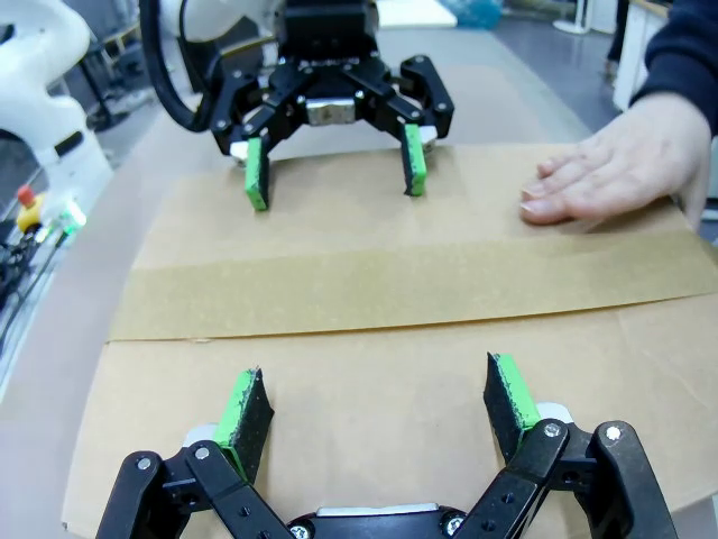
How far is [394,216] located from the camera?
0.730 ft

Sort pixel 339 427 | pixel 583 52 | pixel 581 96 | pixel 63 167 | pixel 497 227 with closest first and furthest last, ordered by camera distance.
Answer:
pixel 339 427, pixel 497 227, pixel 63 167, pixel 581 96, pixel 583 52

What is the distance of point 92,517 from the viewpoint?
11.6 cm

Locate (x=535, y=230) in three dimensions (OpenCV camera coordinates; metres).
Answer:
(0.096, -0.025, 0.207)

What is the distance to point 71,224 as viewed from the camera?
573mm

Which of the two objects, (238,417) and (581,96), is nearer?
(238,417)

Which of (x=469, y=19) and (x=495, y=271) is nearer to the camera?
(x=495, y=271)

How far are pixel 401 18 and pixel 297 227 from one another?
117.1 cm

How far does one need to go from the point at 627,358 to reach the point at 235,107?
0.835ft

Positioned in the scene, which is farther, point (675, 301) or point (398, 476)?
point (675, 301)

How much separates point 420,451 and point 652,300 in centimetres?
13.0

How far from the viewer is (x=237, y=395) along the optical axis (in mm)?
118

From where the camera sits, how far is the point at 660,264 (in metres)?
0.180

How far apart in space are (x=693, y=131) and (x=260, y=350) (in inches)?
10.95

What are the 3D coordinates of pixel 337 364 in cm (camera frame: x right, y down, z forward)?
(-0.8, 3.3, 15.6)

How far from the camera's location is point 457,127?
487 mm

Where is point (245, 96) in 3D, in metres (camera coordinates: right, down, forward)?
(-0.075, -0.119, 0.244)

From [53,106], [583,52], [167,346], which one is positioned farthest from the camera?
[583,52]

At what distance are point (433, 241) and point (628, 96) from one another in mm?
2617

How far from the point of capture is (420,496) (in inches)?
4.69

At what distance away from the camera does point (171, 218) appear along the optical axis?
0.235 metres

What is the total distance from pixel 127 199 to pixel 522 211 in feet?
1.513

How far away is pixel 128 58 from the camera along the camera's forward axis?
2.894m
